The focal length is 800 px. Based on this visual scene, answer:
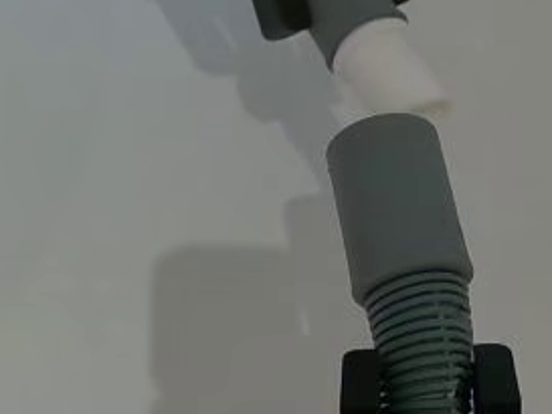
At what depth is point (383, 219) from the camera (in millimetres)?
169

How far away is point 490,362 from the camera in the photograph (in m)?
0.158

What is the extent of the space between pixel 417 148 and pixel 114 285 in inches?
5.49

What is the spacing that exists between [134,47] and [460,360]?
210 mm

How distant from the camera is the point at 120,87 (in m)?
0.313

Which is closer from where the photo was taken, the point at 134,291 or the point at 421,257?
the point at 421,257

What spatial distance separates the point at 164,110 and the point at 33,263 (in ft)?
0.259

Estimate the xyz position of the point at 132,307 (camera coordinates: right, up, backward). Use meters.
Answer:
(-0.047, -0.034, -0.275)

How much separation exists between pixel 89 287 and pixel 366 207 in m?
0.133

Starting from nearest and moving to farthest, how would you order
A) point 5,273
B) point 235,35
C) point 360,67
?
point 360,67, point 5,273, point 235,35

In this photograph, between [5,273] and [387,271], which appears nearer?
[387,271]

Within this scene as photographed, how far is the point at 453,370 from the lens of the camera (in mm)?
159

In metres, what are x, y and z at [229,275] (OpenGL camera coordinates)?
(-0.016, -0.025, -0.293)

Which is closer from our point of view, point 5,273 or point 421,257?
point 421,257

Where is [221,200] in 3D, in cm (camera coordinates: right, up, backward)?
(-2.0, 0.2, -30.6)

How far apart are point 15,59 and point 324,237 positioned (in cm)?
13.2

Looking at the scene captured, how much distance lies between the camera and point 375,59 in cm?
20.2

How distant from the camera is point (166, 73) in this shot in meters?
0.322

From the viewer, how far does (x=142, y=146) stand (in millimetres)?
305

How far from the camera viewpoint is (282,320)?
0.291 m

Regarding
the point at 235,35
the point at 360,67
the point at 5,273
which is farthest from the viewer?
the point at 235,35

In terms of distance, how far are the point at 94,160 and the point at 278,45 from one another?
9.8cm

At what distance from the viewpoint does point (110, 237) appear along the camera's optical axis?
285mm
